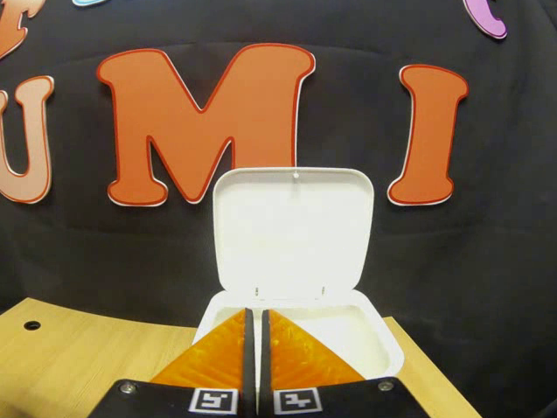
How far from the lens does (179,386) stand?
6.8 centimetres

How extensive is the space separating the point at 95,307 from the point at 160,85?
0.600 metres

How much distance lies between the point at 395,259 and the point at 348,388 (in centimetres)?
55.4

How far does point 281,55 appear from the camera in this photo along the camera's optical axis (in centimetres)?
39.4

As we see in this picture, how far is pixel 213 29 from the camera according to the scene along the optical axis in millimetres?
366

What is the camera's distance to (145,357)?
48.4 centimetres

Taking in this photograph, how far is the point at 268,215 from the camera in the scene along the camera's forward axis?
0.335 metres

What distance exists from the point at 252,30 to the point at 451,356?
1003mm

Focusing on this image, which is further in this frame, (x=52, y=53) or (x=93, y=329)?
(x=93, y=329)

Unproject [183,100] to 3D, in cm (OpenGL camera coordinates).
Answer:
(-14.9, 19.5, -39.4)

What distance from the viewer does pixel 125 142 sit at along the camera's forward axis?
406 millimetres

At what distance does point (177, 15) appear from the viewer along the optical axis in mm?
346

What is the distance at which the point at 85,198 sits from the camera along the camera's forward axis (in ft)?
1.447

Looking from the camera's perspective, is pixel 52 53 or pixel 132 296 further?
pixel 132 296

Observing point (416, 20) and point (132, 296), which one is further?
point (132, 296)

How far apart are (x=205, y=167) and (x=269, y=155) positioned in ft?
0.357

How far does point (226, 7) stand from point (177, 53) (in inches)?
5.13

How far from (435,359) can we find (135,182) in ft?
3.027

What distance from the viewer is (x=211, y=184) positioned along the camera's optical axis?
456mm

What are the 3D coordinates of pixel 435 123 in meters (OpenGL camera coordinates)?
(0.314, 0.183, -0.469)

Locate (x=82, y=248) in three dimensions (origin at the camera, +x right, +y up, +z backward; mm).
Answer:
(-409, -104, -483)
